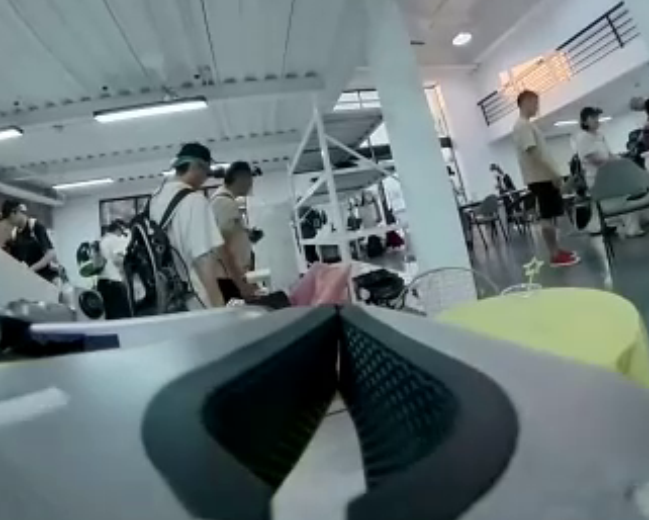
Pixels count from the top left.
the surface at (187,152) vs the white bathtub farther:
not visible
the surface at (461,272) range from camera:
5.8 feet
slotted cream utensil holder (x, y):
no slotted cream utensil holder in view
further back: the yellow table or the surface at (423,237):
the surface at (423,237)
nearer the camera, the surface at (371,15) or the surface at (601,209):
the surface at (371,15)
